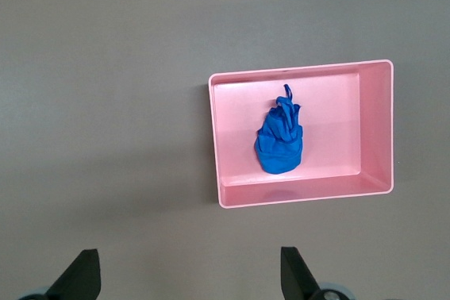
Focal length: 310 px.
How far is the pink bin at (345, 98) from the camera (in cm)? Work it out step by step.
True span ~ 33.3 cm
Opposite edges: (214, 141), (392, 127)
Span in the image = sqrt((392 - 214)**2 + (141 - 127)**2) = 179 px
Depth = focal length * true span / span in the image = 310 * 33.3 / 179 = 57.7 cm
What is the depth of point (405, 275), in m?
0.689
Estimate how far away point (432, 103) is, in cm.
63.1
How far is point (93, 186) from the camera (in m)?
0.647
